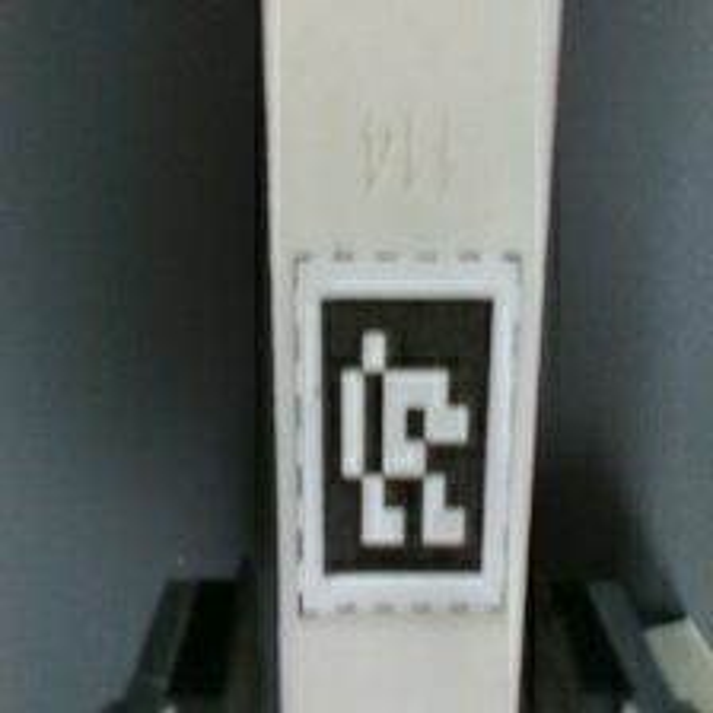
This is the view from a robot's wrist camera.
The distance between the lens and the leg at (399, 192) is 0.058 metres.
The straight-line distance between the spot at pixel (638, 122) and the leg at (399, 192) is 0.050 metres.
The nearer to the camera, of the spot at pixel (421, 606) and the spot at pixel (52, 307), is the spot at pixel (421, 606).
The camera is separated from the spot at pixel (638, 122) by 0.084 metres.
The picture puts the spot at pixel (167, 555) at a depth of 0.095 metres.
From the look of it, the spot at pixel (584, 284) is 0.088 metres from the camera.
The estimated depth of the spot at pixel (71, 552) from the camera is 0.095 metres.
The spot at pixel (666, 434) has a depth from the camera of 0.092 metres.
